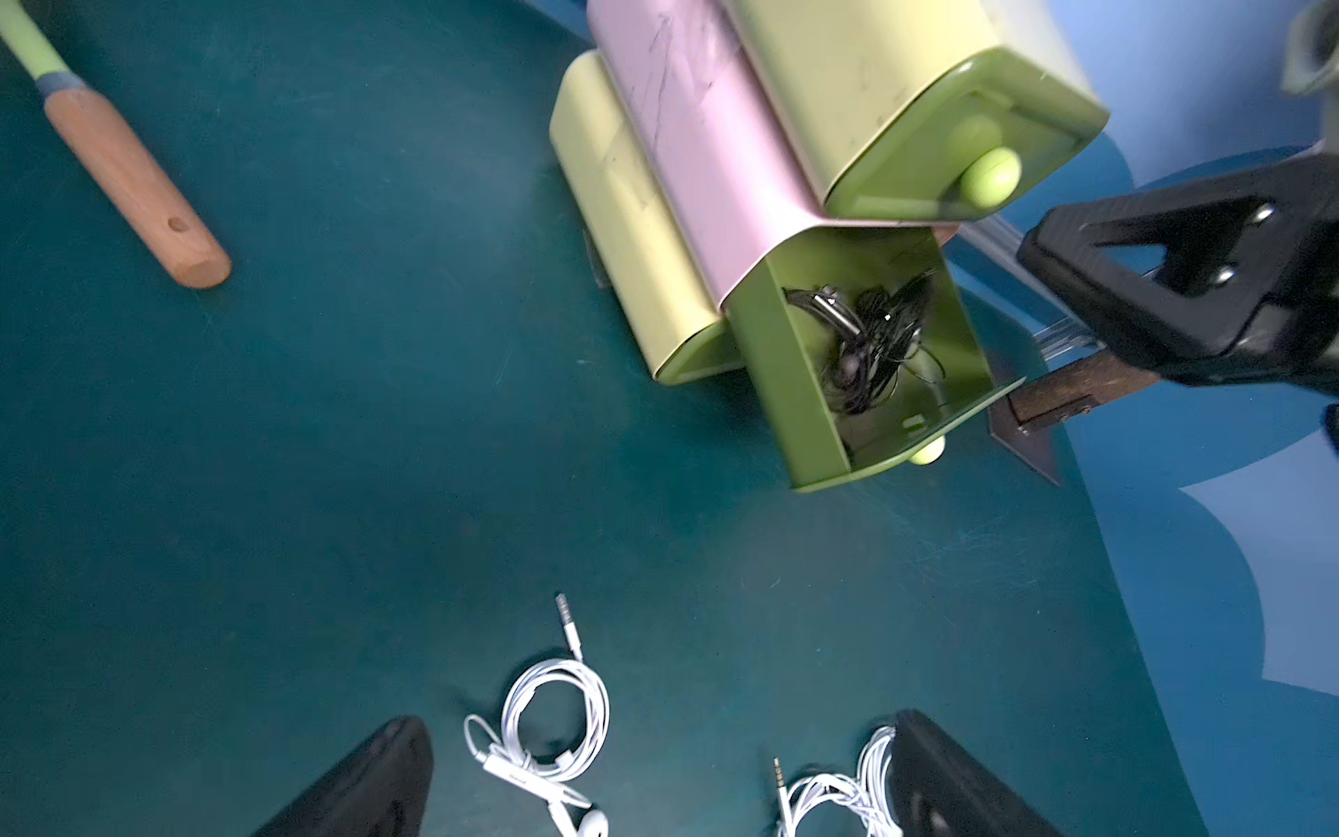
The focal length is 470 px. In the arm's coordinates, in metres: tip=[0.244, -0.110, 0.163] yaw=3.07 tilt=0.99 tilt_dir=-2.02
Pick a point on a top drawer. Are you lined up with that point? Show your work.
Top drawer: at (936, 183)
Where the gripper would land, going straight down: (502, 683)
Error right in the image ≈ 0.136 m
Error up in the image ≈ 0.198 m
Image right, in the arm's axes = (cos(yaw), sin(yaw)) = (cos(3.07), sin(3.07)) = (-0.997, 0.072)
Image up, in the arm's axes = (-sin(yaw), cos(yaw)) = (-0.072, -0.997)
Move = error right × image right + error up × image up = 0.136 × (-0.997, 0.072) + 0.198 × (-0.072, -0.997) = (-0.150, -0.188) m
Target = tip + move = (0.244, -0.110) + (-0.150, -0.188) = (0.094, -0.298) m
Distance to move = √((-0.150)² + (-0.188)²) = 0.241 m
Lined up (within 0.02 m)? 0.241 ≥ 0.02, so no
